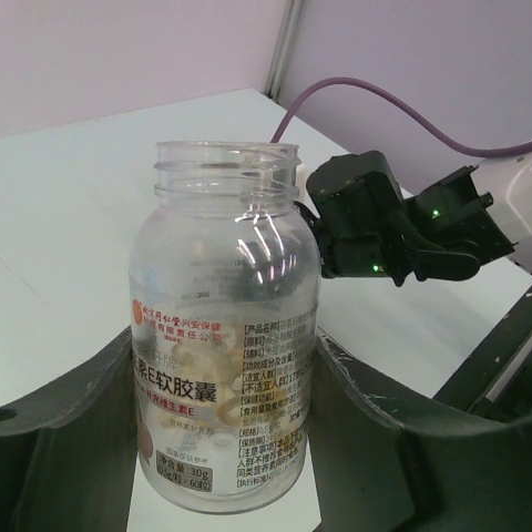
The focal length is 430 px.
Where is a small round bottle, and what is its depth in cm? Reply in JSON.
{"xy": [225, 266], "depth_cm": 10.1}
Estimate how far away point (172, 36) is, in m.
0.766
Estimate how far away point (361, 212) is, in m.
0.373
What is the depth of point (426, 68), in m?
0.779
